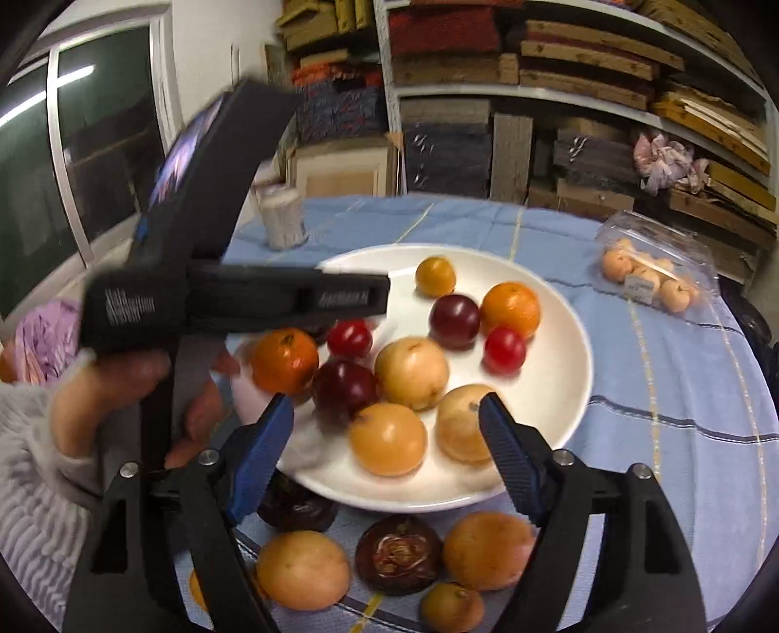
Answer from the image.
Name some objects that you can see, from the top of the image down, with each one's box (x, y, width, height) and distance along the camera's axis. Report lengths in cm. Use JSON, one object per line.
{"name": "wooden picture frame", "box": [287, 138, 113, 60], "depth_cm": 122.2}
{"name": "yellow round fruit", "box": [614, 238, 19, 14], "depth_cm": 27.7}
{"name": "white plate", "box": [233, 244, 360, 268], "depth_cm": 17.1}
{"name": "yellow round fruit", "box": [601, 250, 33, 33], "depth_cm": 27.9}
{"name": "yellow round fruit", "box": [415, 257, 41, 41], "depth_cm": 26.5}
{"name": "red cherry tomato", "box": [327, 319, 46, 40], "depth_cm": 21.2}
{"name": "red cherry tomato", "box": [482, 326, 44, 49], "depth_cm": 18.8}
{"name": "yellow round fruit", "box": [374, 336, 75, 74], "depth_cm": 17.1}
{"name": "yellow round fruit", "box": [435, 384, 61, 81], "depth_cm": 14.2}
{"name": "yellow round fruit", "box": [349, 403, 78, 74], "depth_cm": 14.1}
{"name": "yellow round fruit", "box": [443, 512, 92, 79], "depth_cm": 8.8}

